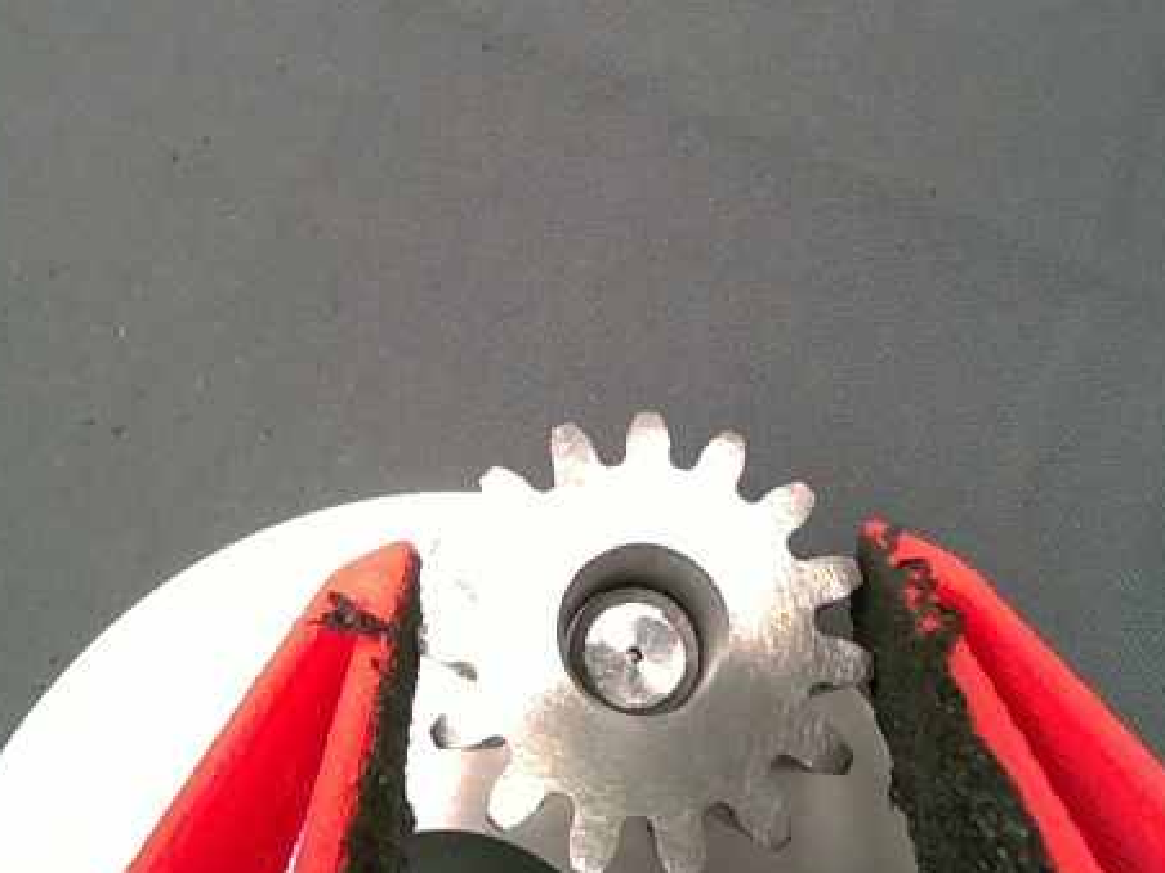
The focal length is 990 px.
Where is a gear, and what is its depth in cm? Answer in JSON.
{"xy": [643, 655], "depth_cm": 9.5}
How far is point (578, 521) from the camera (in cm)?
8.9
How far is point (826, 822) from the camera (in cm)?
12.9
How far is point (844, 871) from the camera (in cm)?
12.8
